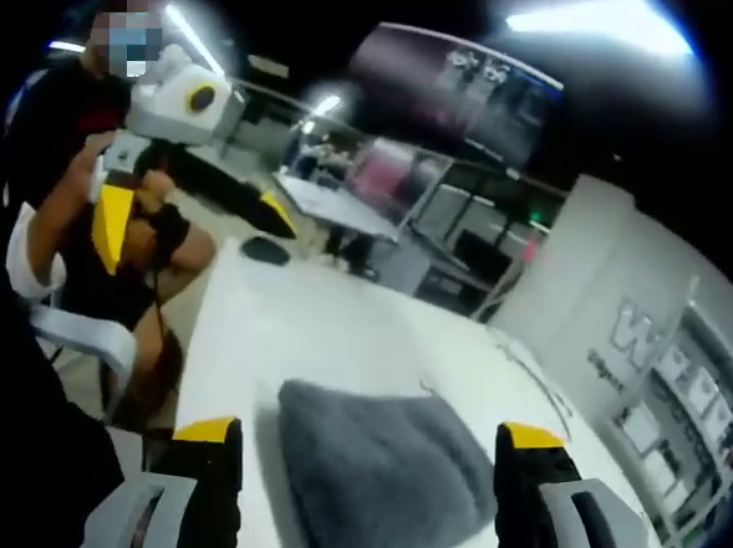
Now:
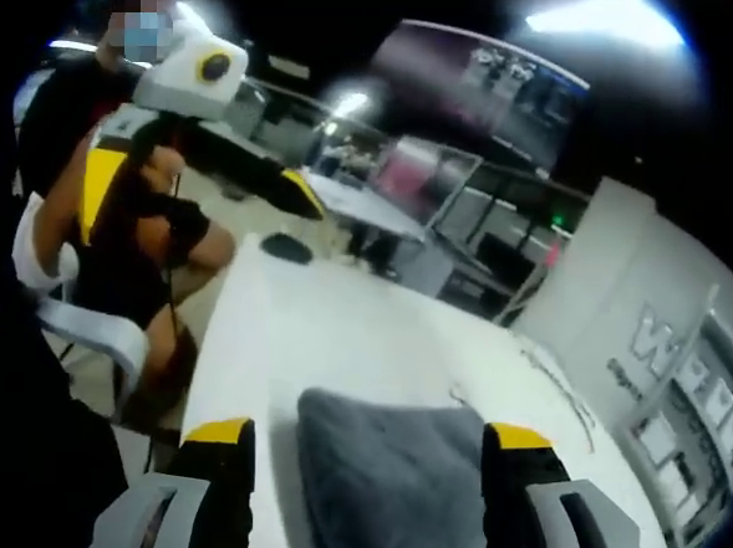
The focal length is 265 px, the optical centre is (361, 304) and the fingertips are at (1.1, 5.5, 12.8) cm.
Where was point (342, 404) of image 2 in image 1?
[320, 394]
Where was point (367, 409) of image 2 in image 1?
[343, 399]
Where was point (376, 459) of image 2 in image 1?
[351, 443]
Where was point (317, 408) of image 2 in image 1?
[297, 397]
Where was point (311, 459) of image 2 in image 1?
[293, 444]
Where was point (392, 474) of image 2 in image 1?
[366, 455]
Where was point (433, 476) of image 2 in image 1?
[403, 458]
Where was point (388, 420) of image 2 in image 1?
[362, 408]
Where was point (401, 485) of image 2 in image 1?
[373, 465]
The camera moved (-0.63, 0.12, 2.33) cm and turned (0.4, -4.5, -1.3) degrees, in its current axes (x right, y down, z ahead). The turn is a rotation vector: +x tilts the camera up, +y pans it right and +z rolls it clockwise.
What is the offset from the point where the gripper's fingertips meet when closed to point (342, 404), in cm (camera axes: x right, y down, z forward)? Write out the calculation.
In image 1: (320, 394)
Lens distortion: small
Corrected for the turn = (320, 394) rotated by (-0.4, 4.5, 1.3) degrees = (339, 395)
Disparity in y = 395 - 404 = -9 px, too small to triangulate
Depth by eye ≈ 18.9 cm
Right of the camera ≈ -1.4 cm
Down from the camera ≈ 7.5 cm
From the fingertips = (right, down, depth) - fingertips = (-1.4, 7.5, 18.9) - (1.1, 5.5, 12.8) = (-2.5, 2.0, 6.1) cm
Between the fingers? no
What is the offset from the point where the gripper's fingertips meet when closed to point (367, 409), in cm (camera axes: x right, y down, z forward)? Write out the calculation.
In image 1: (343, 399)
Lens distortion: small
Corrected for the turn = (343, 399) rotated by (-0.4, 4.5, 1.3) degrees = (362, 401)
Disparity in y = 401 - 409 = -8 px, too small to triangulate
Depth by eye ≈ 19.9 cm
Right of the camera ≈ 0.5 cm
Down from the camera ≈ 8.3 cm
From the fingertips = (right, down, depth) - fingertips = (0.5, 8.3, 19.9) - (1.1, 5.5, 12.8) = (-0.6, 2.8, 7.1) cm
Between the fingers? no
